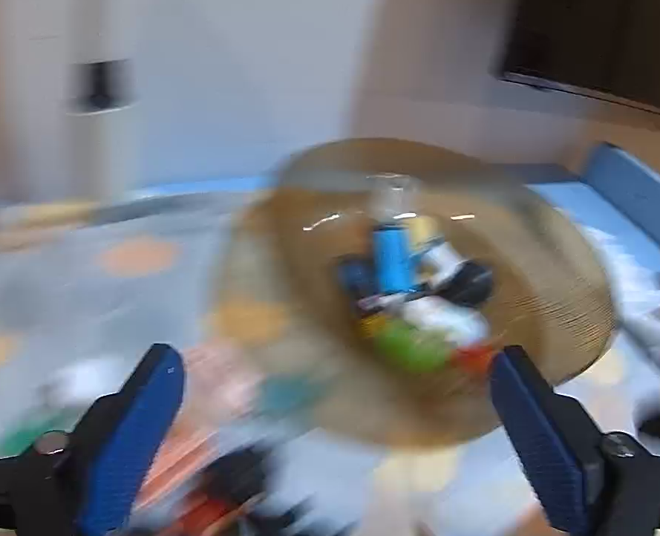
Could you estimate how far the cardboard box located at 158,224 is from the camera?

I don't see a cardboard box.

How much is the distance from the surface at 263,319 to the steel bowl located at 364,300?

I can't see the steel bowl here.

Please tell me the depth of the brown bowl located at 560,295 as seen from the camera.

33.9 cm

